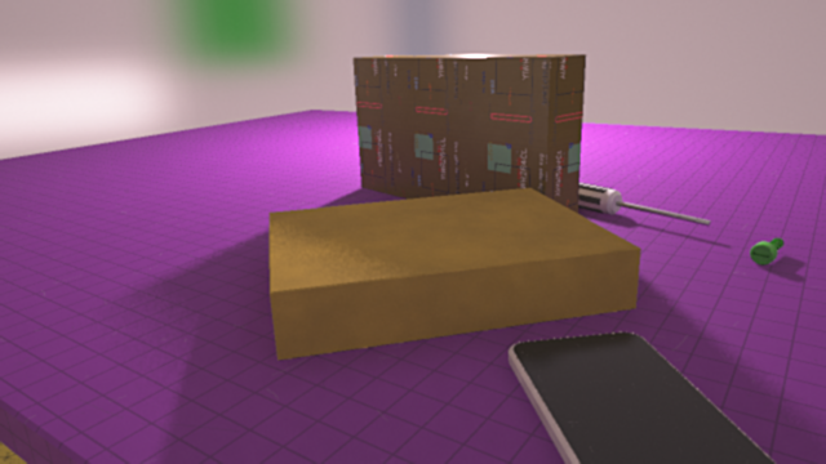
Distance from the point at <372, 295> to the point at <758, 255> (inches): 11.0 inches
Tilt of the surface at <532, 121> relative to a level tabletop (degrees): 90°
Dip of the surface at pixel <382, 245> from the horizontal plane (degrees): 0°
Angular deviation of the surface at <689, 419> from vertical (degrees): 90°
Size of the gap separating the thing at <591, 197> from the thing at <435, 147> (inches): 1.0 inches
